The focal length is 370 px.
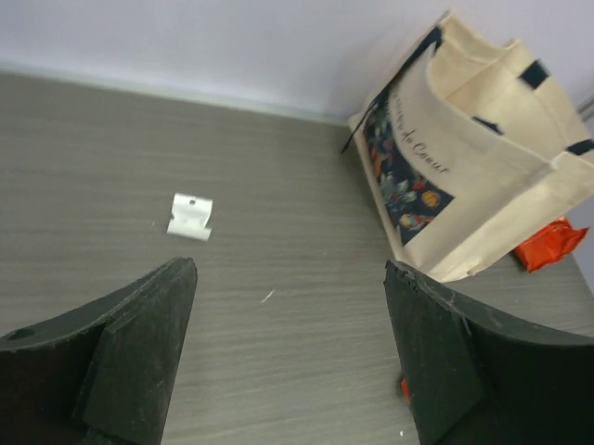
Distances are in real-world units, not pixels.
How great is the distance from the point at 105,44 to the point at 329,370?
0.54m

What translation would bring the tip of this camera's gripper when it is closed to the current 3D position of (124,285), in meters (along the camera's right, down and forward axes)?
(-0.198, 0.052, 0.272)

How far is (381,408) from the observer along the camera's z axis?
18.10 inches

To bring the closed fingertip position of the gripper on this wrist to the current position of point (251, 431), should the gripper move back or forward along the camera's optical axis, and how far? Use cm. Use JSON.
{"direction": "forward", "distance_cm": 24.7}

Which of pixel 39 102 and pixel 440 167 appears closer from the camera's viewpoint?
pixel 440 167

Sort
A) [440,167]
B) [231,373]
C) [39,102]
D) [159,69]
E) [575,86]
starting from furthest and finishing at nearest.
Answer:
[575,86]
[159,69]
[39,102]
[440,167]
[231,373]

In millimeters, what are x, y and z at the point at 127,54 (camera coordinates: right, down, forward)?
(-246, -246, 521)

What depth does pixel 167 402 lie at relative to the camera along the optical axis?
117mm

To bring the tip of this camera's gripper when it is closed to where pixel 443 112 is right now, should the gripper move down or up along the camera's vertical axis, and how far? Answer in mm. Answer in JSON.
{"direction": "up", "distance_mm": 143}

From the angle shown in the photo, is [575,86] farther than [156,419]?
Yes

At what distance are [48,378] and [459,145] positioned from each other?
1.432 feet

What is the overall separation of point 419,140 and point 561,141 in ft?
0.83

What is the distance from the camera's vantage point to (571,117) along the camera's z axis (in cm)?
53.7

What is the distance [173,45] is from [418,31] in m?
0.37

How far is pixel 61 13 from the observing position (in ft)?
1.51

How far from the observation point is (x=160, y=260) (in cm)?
44.8

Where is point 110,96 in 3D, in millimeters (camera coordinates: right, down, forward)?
(-276, -189, 534)

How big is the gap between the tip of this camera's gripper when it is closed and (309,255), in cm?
38.0

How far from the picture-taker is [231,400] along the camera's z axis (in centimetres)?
40.4

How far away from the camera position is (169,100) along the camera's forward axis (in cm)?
57.0

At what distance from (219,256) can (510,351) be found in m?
0.44

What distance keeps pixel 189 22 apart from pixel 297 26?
149 mm

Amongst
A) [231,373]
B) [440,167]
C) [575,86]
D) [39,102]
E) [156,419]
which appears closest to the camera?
[156,419]

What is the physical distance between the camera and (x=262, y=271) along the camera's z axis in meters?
0.49

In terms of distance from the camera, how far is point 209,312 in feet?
1.44

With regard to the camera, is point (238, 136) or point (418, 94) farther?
point (238, 136)

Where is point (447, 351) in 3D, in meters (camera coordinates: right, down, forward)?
(0.037, 0.032, 0.090)
